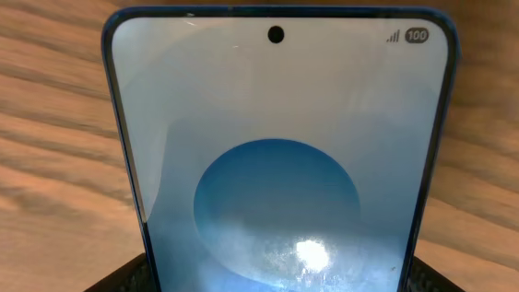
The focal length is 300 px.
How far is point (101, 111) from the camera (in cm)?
9.8
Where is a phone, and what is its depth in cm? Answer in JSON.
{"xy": [280, 100], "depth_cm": 6.8}
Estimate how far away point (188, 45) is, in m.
0.07
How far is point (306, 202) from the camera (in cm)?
7.8
